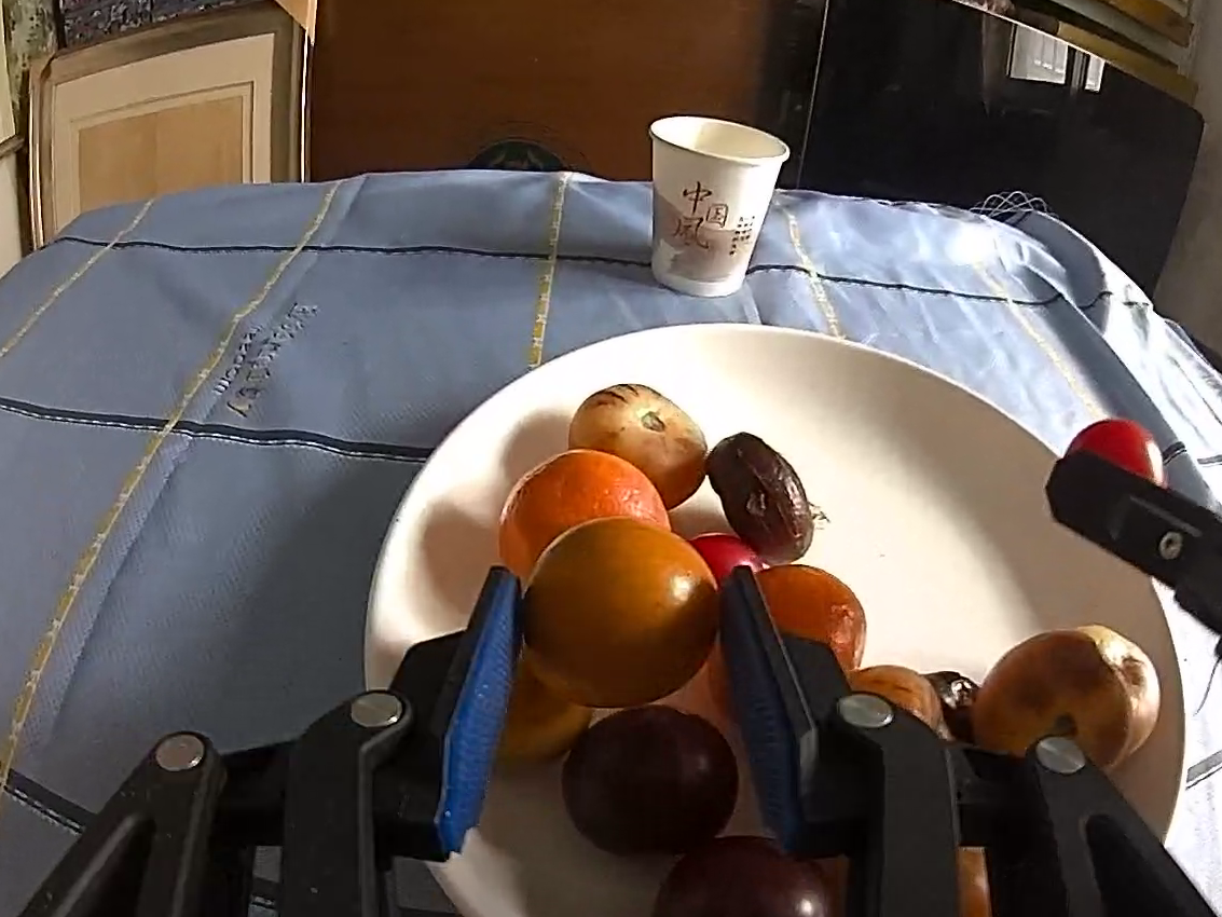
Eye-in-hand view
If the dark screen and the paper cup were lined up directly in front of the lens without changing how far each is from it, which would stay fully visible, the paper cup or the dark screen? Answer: the paper cup
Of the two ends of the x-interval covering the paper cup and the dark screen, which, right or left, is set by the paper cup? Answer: left
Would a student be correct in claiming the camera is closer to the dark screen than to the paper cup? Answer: no
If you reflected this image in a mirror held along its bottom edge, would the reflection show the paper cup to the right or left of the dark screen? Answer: left
